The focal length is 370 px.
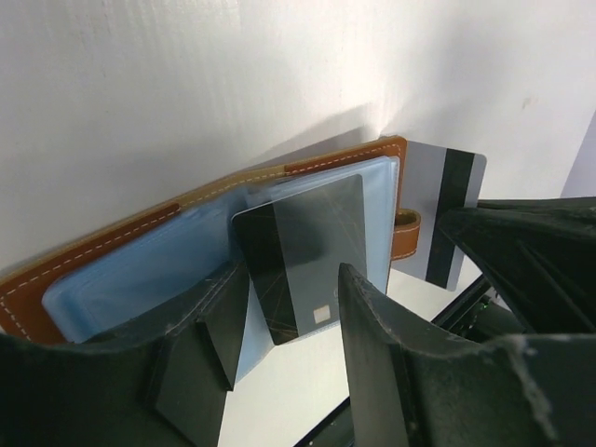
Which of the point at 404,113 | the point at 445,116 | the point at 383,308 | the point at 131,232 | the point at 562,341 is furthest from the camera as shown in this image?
the point at 445,116

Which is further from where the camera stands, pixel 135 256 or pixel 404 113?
pixel 404 113

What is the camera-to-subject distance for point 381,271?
182 millimetres

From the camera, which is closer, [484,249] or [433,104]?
[484,249]

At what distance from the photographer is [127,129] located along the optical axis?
0.107m

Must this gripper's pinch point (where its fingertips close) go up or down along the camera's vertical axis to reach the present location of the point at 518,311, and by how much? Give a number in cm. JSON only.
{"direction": "down", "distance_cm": 2.3}

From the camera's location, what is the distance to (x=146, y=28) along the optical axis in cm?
10.0

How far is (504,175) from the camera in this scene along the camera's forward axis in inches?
13.63

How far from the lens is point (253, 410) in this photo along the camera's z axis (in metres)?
0.217

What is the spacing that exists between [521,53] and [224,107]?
25.3cm

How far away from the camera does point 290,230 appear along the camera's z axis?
0.477 feet

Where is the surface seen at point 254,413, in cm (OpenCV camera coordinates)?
(-2.8, 11.5, 22.0)

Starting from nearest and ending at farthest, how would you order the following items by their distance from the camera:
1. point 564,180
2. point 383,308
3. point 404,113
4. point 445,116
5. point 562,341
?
point 562,341 < point 383,308 < point 404,113 < point 445,116 < point 564,180

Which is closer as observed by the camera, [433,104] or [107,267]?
[107,267]

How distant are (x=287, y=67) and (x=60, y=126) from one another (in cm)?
7.9

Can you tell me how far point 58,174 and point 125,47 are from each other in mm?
40

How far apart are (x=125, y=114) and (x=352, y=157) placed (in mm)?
88

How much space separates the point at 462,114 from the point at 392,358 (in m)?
0.225

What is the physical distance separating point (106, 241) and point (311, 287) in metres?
0.089

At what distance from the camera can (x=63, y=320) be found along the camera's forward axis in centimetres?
10.2

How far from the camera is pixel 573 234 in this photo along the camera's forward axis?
14.0 cm

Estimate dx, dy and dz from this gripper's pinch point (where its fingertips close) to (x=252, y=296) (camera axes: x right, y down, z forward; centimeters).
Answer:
(-1.6, 1.4, 0.7)

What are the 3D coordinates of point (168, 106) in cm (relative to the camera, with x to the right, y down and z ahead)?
(-4.1, -3.8, 11.3)

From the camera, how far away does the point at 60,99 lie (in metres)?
0.093

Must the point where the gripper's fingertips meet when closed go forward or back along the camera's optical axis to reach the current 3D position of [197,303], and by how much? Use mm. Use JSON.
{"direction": "back", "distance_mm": 54}

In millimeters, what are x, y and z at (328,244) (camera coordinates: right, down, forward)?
(12, 8, 158)

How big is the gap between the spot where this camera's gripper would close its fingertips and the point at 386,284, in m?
0.066
